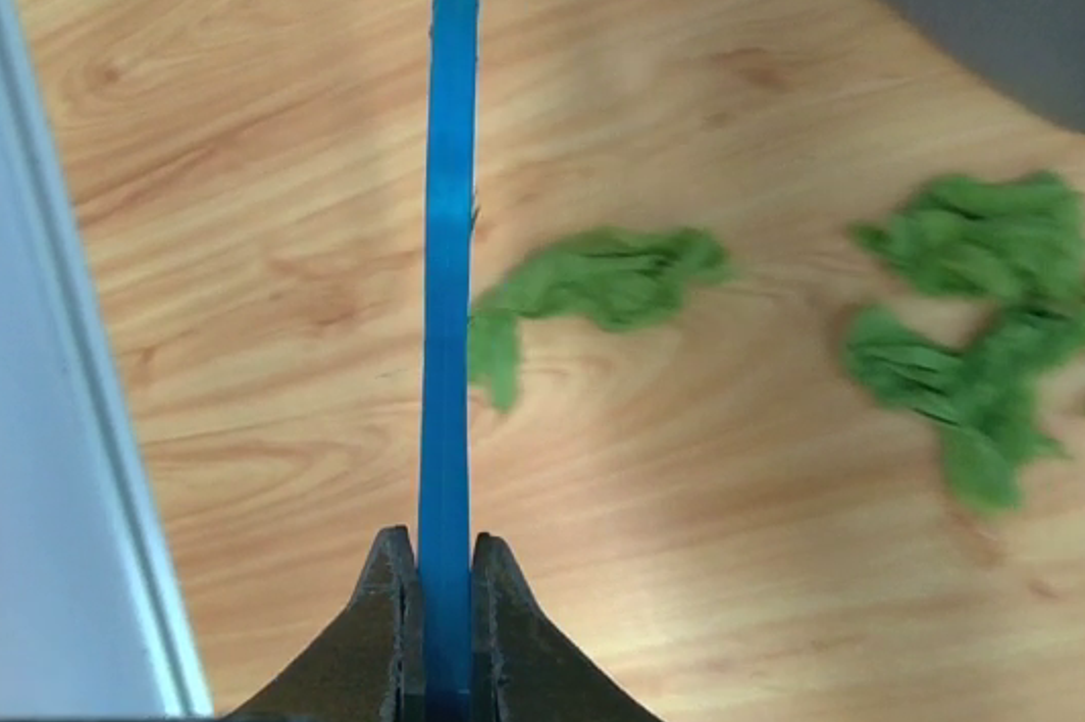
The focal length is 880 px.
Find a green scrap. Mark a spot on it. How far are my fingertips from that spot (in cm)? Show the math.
Where the fingertips would meet: pixel (450, 550), depth ≈ 14.9 cm
Green scrap: pixel (612, 276), depth ≈ 33.2 cm
Ahead = object depth − fingertip depth = 33.2 − 14.9 = 18.3 cm
Right of the fingertips ≈ 6.0 cm
Down from the fingertips ≈ -8.2 cm
Straight-line distance = √(ahead² + right² + down²) = √(18.3² + 6.0² + (-8.2)²) = 20.9 cm
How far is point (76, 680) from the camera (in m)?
0.406
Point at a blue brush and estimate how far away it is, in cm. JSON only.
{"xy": [445, 570], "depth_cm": 11.5}
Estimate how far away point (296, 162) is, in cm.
36.3
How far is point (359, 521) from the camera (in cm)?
37.4
